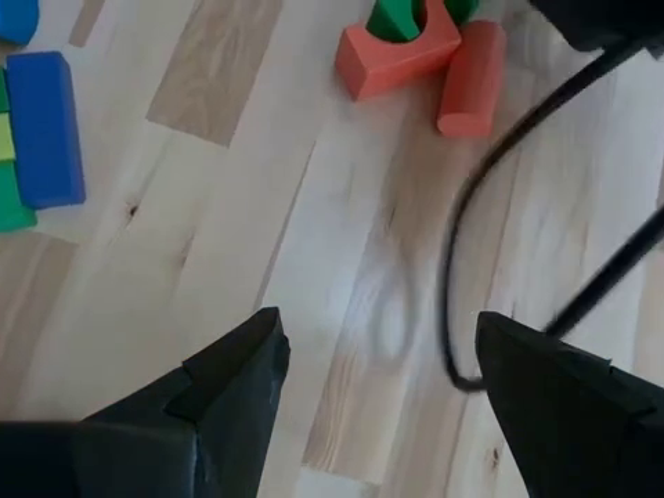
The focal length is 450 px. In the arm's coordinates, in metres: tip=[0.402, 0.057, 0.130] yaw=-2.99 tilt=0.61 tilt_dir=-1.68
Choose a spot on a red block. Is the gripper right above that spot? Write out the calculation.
Red block: at (381, 64)
Spot straight below the gripper: (318, 344)
Gap right in the picture ≈ 0.026 m
Gap up in the picture ≈ 0.144 m
Picture right, in the arm's axes = (cos(yaw), sin(yaw)) = (cos(-2.99), sin(-2.99)) = (-0.989, -0.151)
Picture up, in the arm's axes = (-sin(yaw), cos(yaw)) = (0.151, -0.989)
Move = gap right × picture right + gap up × picture up = 0.026 × (-0.989, -0.151) + 0.144 × (0.151, -0.989) = (-0.004, -0.146) m
Target = tip + move = (0.402, 0.057) + (-0.004, -0.146) = (0.398, -0.089) m
Length of the move = √((-0.004)² + (-0.146)²) = 0.146 m
Lined up (within 0.02 m)? 0.146 ≥ 0.02, so no
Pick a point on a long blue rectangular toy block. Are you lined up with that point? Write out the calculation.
Long blue rectangular toy block: at (39, 75)
Spot straight below the gripper: (318, 344)
Gap right in the picture ≈ -0.142 m
Gap up in the picture ≈ 0.127 m
Picture right, in the arm's axes = (cos(yaw), sin(yaw)) = (cos(-2.99), sin(-2.99)) = (-0.989, -0.151)
Picture up, in the arm's axes = (-sin(yaw), cos(yaw)) = (0.151, -0.989)
Move = gap right × picture right + gap up × picture up = -0.142 × (-0.989, -0.151) + 0.127 × (0.151, -0.989) = (0.160, -0.104) m
Target = tip + move = (0.402, 0.057) + (0.160, -0.104) = (0.562, -0.047) m
Length of the move = √(0.160² + (-0.104)²) = 0.191 m
Lined up (within 0.02 m)? 0.191 ≥ 0.02, so no
